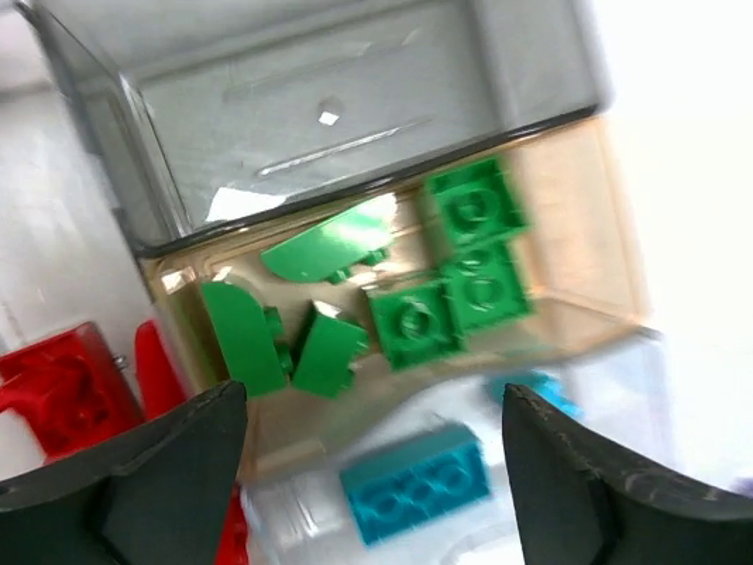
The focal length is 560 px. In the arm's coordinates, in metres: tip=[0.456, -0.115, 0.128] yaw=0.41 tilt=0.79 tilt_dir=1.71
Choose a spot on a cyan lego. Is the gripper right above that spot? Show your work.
Cyan lego: at (416, 481)
Where the gripper would land: (333, 355)
Error right in the picture ≈ 0.039 m
Error up in the picture ≈ -0.062 m
Picture right, in the arm's axes = (cos(yaw), sin(yaw)) = (cos(0.41), sin(0.41)) = (0.917, 0.399)
Picture up, in the arm's axes = (-sin(yaw), cos(yaw)) = (-0.399, 0.917)
Move = error right × picture right + error up × picture up = 0.039 × (0.917, 0.399) + (-0.062) × (-0.399, 0.917) = (0.061, -0.041) m
Target = tip + move = (0.456, -0.115) + (0.061, -0.041) = (0.517, -0.156) m
Length of the move = √(0.061² + (-0.041)²) = 0.073 m
Lined up (within 0.02 m)? 0.073 ≥ 0.02, so no
